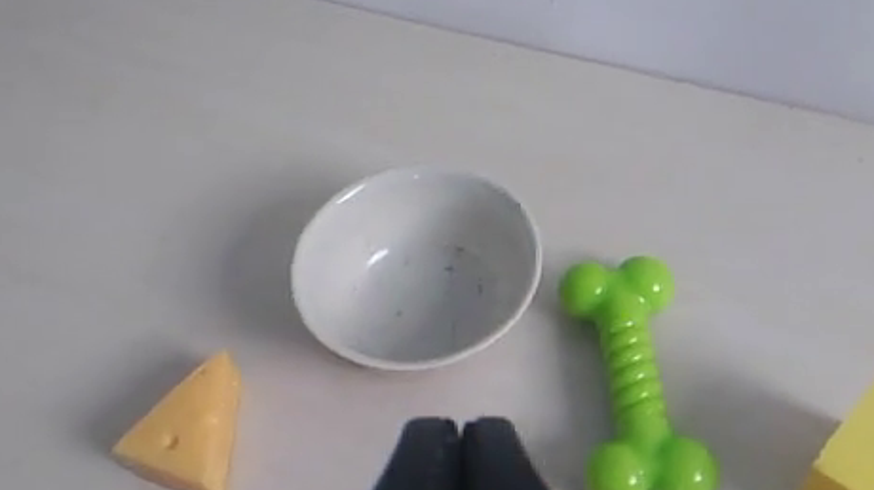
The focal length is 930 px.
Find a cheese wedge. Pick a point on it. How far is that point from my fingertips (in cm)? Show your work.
Where the fingertips would meet: at (463, 489), depth ≈ 12.0 cm
Cheese wedge: at (181, 445), depth ≈ 44.2 cm
Forward = object depth − fingertip depth = 44.2 − 12.0 = 32.2 cm
Right of the fingertips ≈ -12.8 cm
Down from the fingertips ≈ 6.9 cm
Straight-line distance = √(forward² + right² + down²) = √(32.2² + (-12.8)² + 6.9²) = 35.3 cm
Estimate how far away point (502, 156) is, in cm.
58.3
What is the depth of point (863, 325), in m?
0.486
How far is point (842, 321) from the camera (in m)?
0.489
